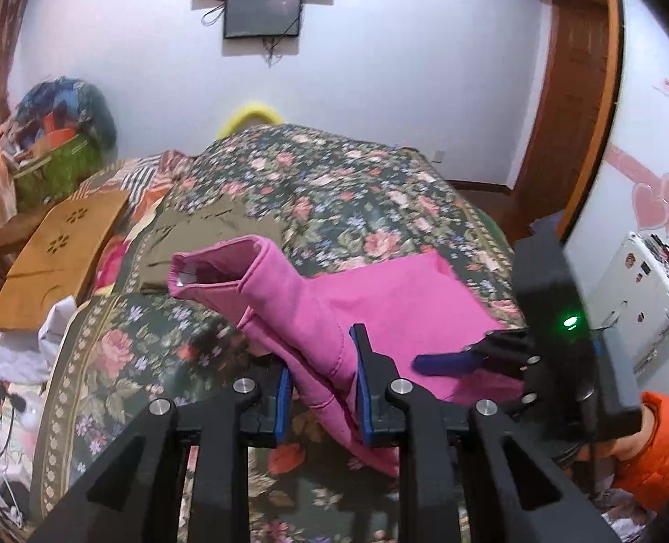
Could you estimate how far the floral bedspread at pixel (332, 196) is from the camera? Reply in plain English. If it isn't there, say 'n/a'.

Approximately 49.0cm.

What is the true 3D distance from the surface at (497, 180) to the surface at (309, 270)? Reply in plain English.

Somewhere around 241.6cm.

